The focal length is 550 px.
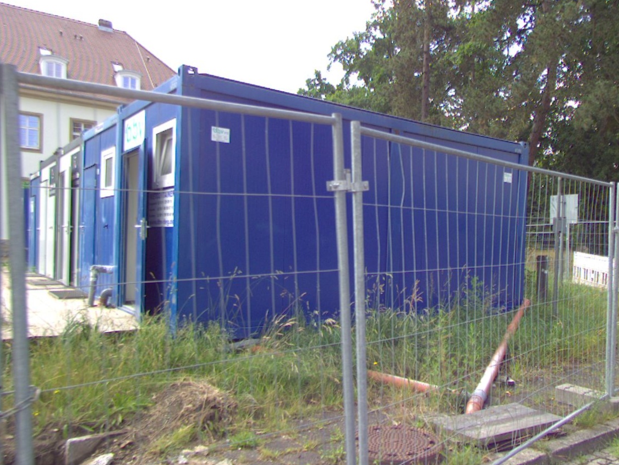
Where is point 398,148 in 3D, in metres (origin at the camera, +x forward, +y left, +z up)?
(7.42, -1.22, 1.10)

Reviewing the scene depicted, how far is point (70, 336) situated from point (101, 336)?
56 centimetres

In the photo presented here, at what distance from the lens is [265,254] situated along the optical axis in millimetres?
6365

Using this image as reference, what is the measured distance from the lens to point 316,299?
264 inches

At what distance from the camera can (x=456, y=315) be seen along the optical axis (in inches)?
256

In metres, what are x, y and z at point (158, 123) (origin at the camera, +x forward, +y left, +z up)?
(6.34, 1.70, 1.18)

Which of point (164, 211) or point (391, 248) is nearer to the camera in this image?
point (164, 211)

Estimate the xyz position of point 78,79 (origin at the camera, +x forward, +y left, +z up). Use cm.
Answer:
(175, 71, 45)

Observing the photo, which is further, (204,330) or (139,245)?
(139,245)

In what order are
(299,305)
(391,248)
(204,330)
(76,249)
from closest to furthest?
(204,330)
(299,305)
(391,248)
(76,249)

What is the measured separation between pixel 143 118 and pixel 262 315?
2.77 m

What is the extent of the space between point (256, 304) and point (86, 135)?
198 inches

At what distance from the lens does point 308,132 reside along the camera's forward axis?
6.67 metres

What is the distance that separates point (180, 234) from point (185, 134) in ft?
3.28

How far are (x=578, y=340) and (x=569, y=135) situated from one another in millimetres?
23800

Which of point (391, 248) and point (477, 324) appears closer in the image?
point (477, 324)

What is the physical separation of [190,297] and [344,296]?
206 cm

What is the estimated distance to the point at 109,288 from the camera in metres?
7.97

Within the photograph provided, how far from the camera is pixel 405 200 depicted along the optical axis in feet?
24.8

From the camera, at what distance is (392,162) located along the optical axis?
291 inches

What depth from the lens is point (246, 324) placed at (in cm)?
621

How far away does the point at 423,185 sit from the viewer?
772 cm

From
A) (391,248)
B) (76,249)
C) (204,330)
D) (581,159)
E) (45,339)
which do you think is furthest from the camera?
(581,159)
